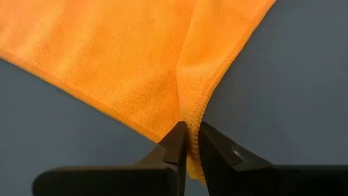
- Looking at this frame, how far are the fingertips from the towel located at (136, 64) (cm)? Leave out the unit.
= 6.8
